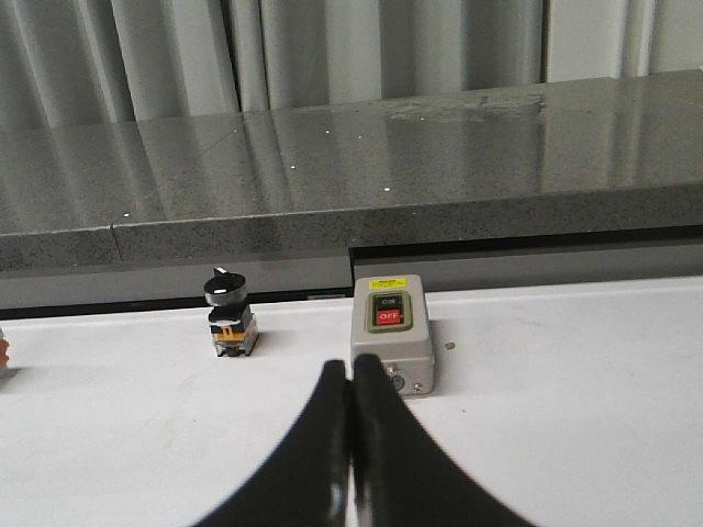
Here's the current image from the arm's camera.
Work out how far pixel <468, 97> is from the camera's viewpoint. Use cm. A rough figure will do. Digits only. 97
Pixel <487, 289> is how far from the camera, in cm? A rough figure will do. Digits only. 52
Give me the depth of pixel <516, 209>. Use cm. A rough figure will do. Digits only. 48
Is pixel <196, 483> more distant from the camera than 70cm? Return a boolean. false
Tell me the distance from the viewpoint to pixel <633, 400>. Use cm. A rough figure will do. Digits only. 37
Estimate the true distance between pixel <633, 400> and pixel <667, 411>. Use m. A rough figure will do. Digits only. 0.02
